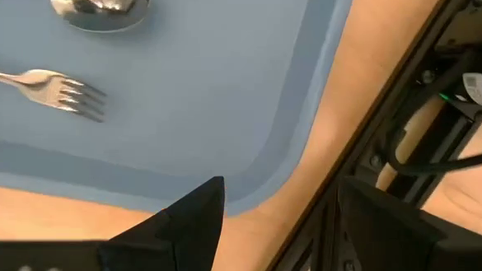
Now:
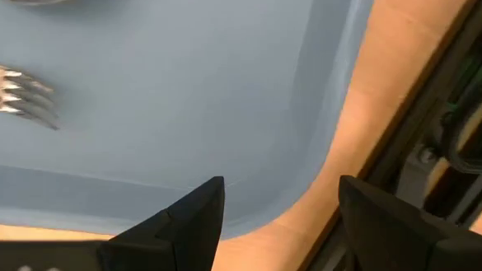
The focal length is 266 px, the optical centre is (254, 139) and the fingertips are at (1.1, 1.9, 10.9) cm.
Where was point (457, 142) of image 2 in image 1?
[397, 149]
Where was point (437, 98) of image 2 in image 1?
[385, 115]
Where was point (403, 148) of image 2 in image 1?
[360, 154]
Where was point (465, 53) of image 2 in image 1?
[405, 85]
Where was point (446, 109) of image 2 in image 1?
[390, 123]
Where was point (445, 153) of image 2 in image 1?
[389, 158]
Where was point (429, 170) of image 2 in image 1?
[378, 172]
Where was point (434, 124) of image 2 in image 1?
[382, 135]
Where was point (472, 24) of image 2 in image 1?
[409, 66]
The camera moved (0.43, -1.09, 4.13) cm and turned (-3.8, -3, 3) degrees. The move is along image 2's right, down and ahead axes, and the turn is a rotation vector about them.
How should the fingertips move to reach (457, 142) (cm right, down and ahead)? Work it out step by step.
Match in image 1: (397, 149)
Lens distortion: small
Without the rotation = (397, 149) rotated by (3.8, 3, -3) degrees = (415, 123)
Parallax in x = 415 − 457 = -42 px
Pixels from centre = 415 − 254 = 161 px
Depth = (focal length × move right − pixels from centre × move ahead) ÷ parallax = (266 × 0.43 − 161 × 4.13) ÷ (-42) = (114.38 − 664.93) ÷ (-42) = -550.55 ÷ (-42) = 13.1 cm
Right of the camera = (x − centre x) × depth ÷ focal length = (457 − 254) × 13.1 ÷ 266 = 10.0 cm
Down from the camera = (y − centre y) × depth ÷ focal length = (142 − 139) × 13.1 ÷ 266 = 0.1 cm
Offset = (right, down, depth) − fingertips = (10.0, 0.1, 13.1) − (1.1, 1.9, 10.9) = (8.9, -1.8, 2.2) cm
If I closed now, would that point be between the fingertips? no
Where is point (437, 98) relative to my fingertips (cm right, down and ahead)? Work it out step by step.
Match in image 1: (385, 115)
Lens distortion: small
Without the rotation = (385, 115) rotated by (3.8, 3, -3) degrees = (402, 89)
Parallax in x = 402 − 437 = -35 px
Pixels from centre = 402 − 254 = 148 px
Depth = (focal length × move right − pixels from centre × move ahead) ÷ parallax = (266 × 0.43 − 148 × 4.13) ÷ (-35) = (114.38 − 611.24) ÷ (-35) = -496.86 ÷ (-35) = 14.2 cm
Right of the camera = (x − centre x) × depth ÷ focal length = (437 − 254) × 14.2 ÷ 266 = 9.8 cm
Down from the camera = (y − centre y) × depth ÷ focal length = (98 − 139) × 14.2 ÷ 266 = -2.2 cm
Offset = (right, down, depth) − fingertips = (9.8, -2.2, 14.2) − (1.1, 1.9, 10.9) = (8.7, -4.1, 3.3) cm
If I closed now, would that point be between the fingertips? no
